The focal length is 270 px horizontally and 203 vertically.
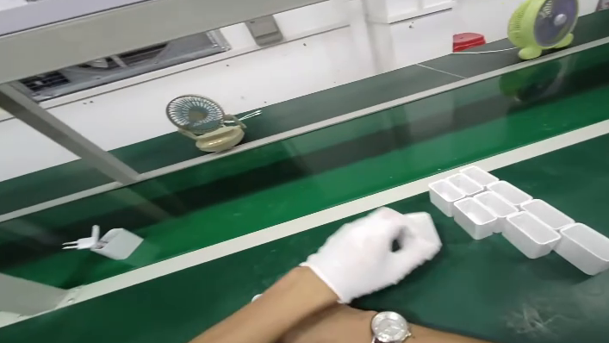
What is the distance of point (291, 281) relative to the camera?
0.956 feet

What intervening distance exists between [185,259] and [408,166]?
481 millimetres

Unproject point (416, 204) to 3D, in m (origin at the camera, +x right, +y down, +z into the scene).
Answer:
(0.202, 0.080, 0.460)

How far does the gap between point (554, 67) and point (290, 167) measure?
112.8 centimetres

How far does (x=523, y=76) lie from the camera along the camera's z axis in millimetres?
902

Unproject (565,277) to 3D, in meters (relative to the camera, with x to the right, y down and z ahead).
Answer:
(0.322, 0.175, 0.291)

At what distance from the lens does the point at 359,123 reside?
2063 mm

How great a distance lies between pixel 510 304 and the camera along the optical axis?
0.29 m

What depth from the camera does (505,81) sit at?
0.94 metres

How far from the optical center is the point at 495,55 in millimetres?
1092

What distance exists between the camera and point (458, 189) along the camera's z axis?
0.41 metres

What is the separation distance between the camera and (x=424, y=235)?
0.31 m

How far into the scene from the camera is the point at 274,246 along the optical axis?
491 mm

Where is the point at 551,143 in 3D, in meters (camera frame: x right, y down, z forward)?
(0.491, -0.074, 0.463)

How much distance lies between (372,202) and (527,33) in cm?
93.3
